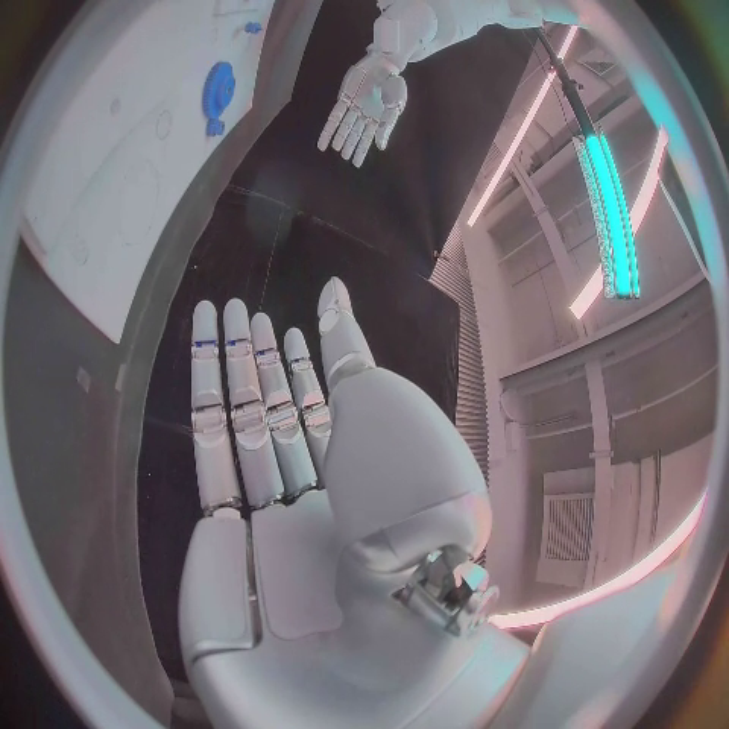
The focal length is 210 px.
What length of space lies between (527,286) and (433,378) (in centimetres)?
203.8

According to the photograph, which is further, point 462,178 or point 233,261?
point 462,178

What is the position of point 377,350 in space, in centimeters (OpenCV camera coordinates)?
(8.7, -4.8, 88.3)

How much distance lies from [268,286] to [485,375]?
1522mm

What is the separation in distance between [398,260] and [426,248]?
0.701ft

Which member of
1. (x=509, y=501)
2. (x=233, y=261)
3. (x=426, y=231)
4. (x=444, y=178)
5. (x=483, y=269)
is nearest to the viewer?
(x=233, y=261)

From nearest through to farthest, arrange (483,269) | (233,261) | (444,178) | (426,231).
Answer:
1. (233,261)
2. (444,178)
3. (426,231)
4. (483,269)

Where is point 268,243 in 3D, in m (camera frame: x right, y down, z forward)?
(-0.374, -0.404, 0.758)

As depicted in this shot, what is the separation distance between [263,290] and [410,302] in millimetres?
718

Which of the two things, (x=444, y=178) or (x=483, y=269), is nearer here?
(x=444, y=178)

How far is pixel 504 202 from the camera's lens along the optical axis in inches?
78.34

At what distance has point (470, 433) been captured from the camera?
1.17 m

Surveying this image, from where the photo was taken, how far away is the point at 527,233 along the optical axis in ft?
5.91

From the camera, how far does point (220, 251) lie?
65.8 cm

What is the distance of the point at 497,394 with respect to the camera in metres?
1.44

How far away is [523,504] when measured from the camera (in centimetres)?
136.3

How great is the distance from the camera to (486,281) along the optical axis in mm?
1826

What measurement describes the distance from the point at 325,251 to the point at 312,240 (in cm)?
7.4

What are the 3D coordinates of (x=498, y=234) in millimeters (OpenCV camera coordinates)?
(1910, -1398, 2166)

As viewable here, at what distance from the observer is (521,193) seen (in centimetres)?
175.2

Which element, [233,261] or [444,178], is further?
[444,178]

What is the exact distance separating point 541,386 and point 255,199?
7.728ft

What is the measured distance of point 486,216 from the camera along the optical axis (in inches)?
89.11
